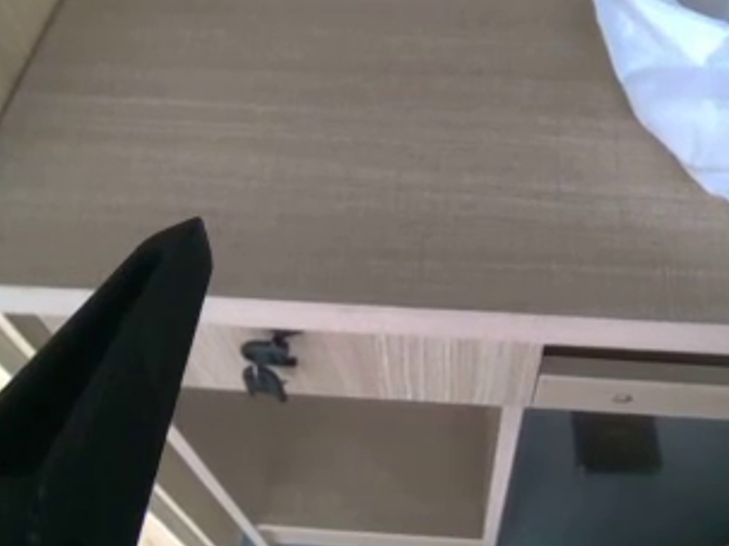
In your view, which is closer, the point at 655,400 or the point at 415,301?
the point at 415,301

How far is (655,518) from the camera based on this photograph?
993 millimetres

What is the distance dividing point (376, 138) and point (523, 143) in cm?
8.2

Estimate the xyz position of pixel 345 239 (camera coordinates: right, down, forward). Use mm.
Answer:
(-8, -16, 408)

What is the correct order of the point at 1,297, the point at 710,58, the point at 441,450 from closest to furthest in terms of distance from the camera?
the point at 710,58
the point at 1,297
the point at 441,450

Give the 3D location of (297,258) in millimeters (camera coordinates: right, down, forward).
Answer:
(-32, -6, 403)

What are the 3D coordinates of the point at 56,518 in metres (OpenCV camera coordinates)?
(-0.032, 0.026, 0.086)

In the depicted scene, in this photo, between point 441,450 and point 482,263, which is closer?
point 482,263

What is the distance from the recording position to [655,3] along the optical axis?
38.3 cm

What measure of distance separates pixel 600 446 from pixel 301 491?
0.404 meters

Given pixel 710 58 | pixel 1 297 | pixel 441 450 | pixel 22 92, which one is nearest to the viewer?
pixel 710 58

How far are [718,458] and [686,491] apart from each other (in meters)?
0.068

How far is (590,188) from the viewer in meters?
0.416

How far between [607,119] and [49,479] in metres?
0.413

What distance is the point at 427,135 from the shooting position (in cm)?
44.4

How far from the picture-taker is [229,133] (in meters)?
0.454

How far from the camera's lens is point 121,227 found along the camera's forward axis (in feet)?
1.388

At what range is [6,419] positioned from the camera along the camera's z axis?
0.090m

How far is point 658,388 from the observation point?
1.535 feet

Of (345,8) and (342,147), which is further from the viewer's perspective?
(345,8)

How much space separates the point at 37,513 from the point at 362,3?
18.56 inches

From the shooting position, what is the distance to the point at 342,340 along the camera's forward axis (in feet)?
1.453

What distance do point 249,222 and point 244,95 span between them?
9.4cm
